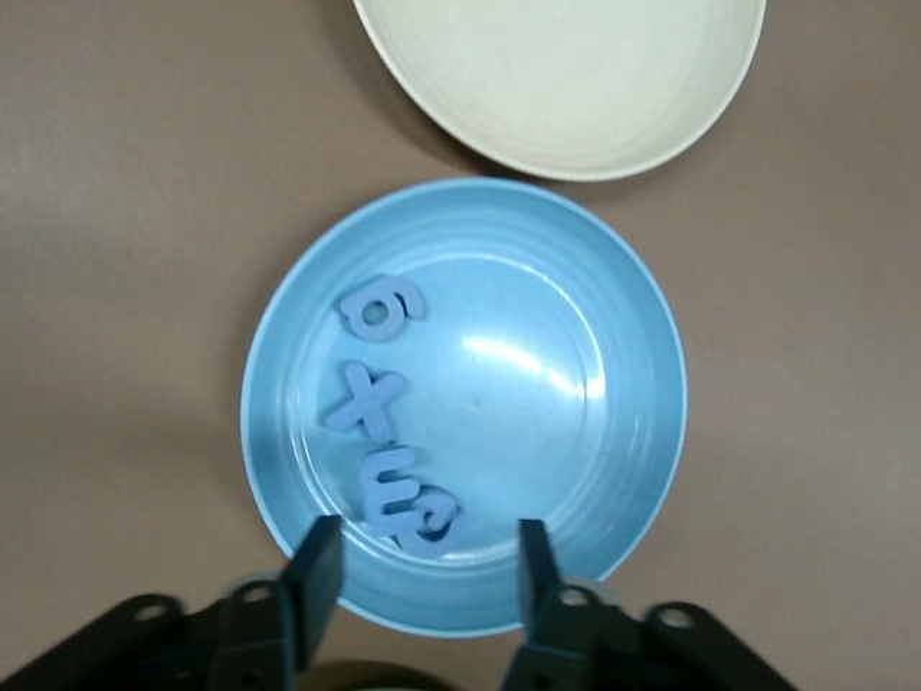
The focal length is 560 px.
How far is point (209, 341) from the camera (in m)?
0.235
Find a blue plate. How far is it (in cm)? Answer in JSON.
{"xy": [618, 418], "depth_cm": 27.4}
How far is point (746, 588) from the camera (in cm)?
31.2
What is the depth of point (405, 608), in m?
0.242
